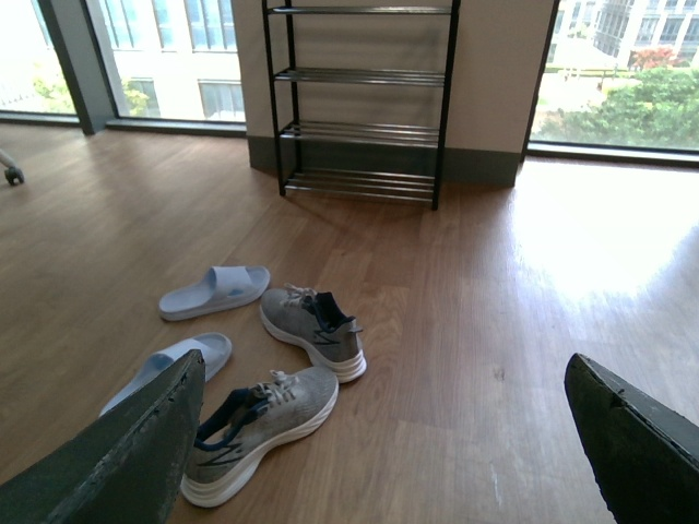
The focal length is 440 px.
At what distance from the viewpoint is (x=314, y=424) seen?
0.634 m

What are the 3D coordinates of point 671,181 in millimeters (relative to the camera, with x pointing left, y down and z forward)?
(-1153, -306, 1545)

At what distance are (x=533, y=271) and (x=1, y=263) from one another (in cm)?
130.1

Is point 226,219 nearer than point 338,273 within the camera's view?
No

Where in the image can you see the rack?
[363,100]

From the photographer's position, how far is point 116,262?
42.24 inches

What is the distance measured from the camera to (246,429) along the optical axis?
577 millimetres

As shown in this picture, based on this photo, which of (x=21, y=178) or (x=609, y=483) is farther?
(x=21, y=178)

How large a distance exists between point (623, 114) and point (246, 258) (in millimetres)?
1628

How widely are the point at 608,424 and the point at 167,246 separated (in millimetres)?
1188

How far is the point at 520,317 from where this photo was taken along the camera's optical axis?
0.893 meters

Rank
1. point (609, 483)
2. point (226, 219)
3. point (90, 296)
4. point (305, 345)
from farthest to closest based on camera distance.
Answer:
point (226, 219) → point (90, 296) → point (305, 345) → point (609, 483)

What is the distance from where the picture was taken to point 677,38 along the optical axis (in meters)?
1.575

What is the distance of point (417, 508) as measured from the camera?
22.44 inches

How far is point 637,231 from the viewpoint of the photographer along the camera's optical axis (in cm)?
122.5

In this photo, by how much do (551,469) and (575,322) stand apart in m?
0.359

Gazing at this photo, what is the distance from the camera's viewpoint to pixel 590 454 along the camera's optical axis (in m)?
0.092

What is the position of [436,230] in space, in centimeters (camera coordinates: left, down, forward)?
(-24.3, -10.2, 122.6)
